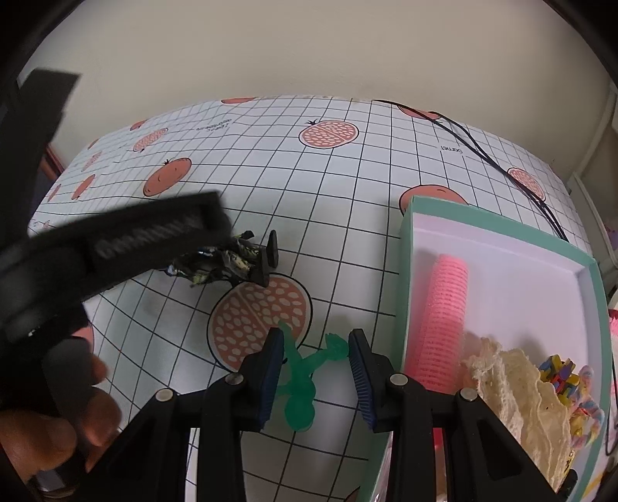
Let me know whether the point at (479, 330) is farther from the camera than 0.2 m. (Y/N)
N
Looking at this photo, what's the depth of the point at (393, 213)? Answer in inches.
The depth is 6.7 in.
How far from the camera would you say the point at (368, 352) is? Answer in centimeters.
The camera is 9.4 cm from the point at (368, 352).
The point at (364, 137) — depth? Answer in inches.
Estimated at 8.7 in.
